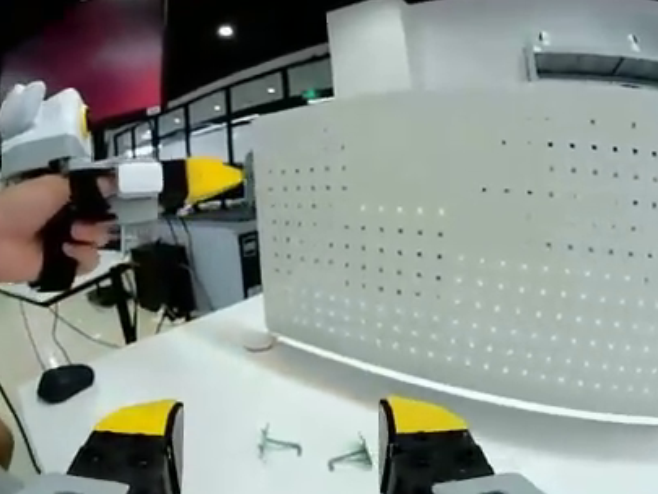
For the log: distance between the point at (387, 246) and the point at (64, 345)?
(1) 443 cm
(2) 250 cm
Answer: 2
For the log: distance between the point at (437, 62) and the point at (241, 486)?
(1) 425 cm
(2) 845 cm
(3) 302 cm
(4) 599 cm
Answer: 3
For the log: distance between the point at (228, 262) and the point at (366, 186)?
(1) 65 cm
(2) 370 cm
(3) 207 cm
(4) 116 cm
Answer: 3
